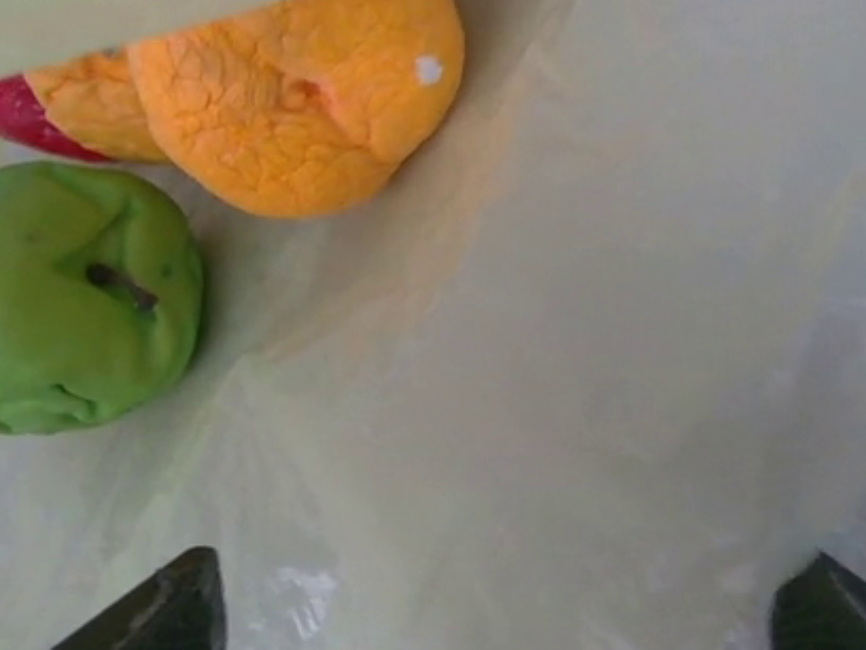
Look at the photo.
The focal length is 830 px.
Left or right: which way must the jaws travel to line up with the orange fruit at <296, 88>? left
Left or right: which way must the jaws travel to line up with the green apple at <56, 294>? left
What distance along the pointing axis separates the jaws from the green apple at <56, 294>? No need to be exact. 10 centimetres
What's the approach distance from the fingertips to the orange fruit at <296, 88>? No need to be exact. 9 centimetres
